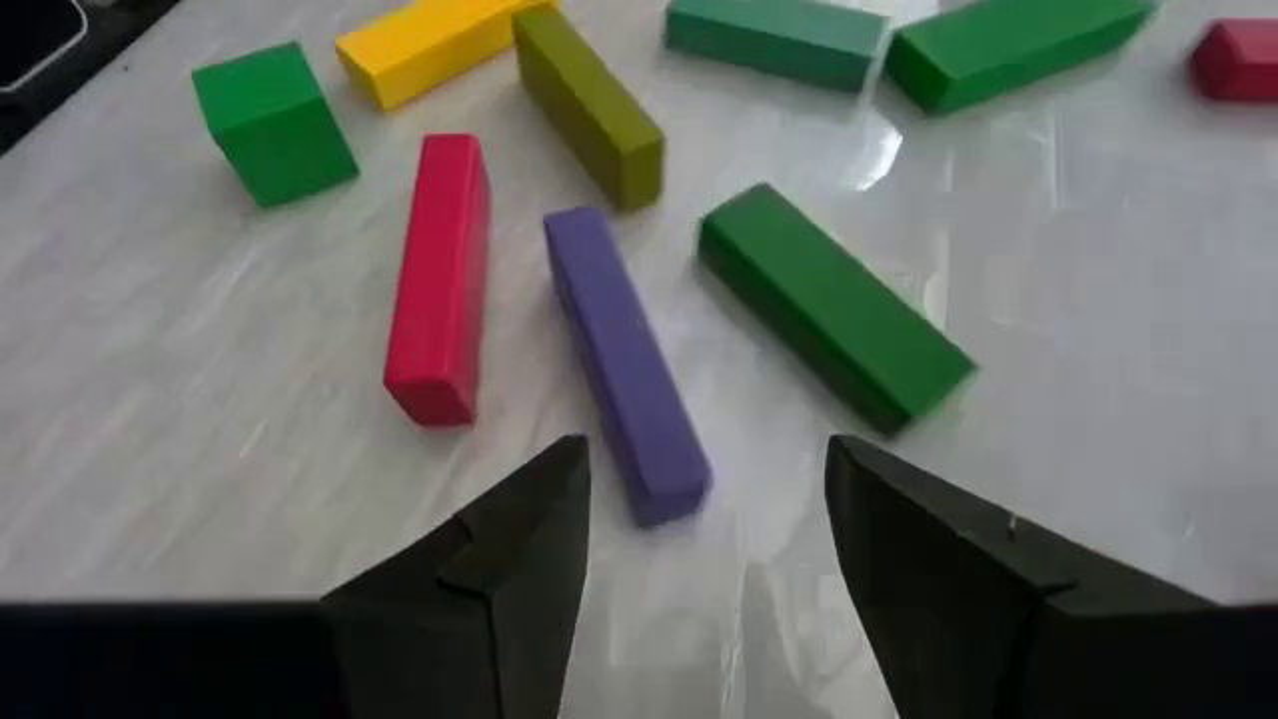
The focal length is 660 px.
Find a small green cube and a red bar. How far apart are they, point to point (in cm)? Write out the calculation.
Small green cube: at (274, 122), depth: about 18.1 cm
Red bar: at (438, 278), depth: about 15.4 cm
Gap in the image plane: about 7.2 cm
Depth gap = 18.1 - 15.4 = 2.7 cm
Straight-line distance = sqrt(gap in the image plane^2 + depth gap^2) = sqrt(7.2^2 + 2.7^2) = 7.7 cm
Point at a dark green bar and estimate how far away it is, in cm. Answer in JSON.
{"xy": [833, 302], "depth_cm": 16.2}
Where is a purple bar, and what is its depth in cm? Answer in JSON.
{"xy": [624, 364], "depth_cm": 14.4}
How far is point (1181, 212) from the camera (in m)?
0.197
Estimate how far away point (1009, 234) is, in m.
0.192
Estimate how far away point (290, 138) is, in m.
0.186
